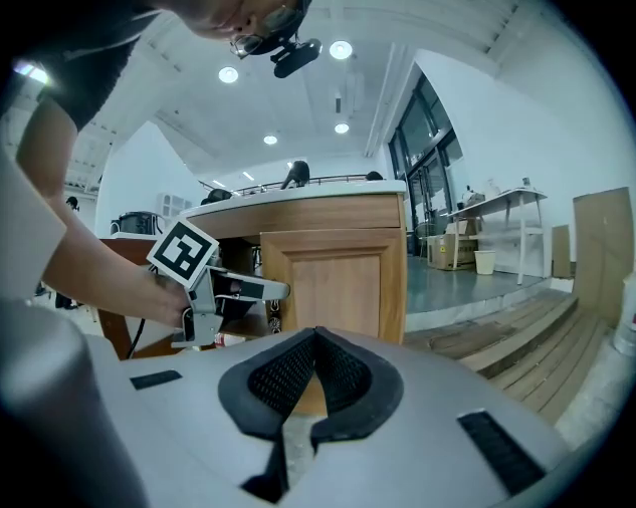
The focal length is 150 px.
Where along the depth axis is point (393, 238), counting from the camera? Reply in plain English. Looking through the camera, point (393, 238) is about 29.0 centimeters away.
Is point (314, 265) more in the foreground than point (429, 320)? yes
Please tell me whether point (294, 200) or point (430, 159) is farther from the camera. Reply in plain English. Comparing point (430, 159) and point (294, 200), the more distant object is point (430, 159).
From point (357, 169), how far is point (294, 200)? Reply in plain English. The distance of point (357, 169) from point (294, 200) is about 732.2 centimeters.
Between point (396, 149) and point (429, 320), what's the distance? Reply in plain English. Point (396, 149) and point (429, 320) sit about 639.6 centimeters from each other.
What's the depth of point (396, 149) in this frame? Reply in plain English. The estimated depth of point (396, 149) from the camera is 465.9 centimeters.
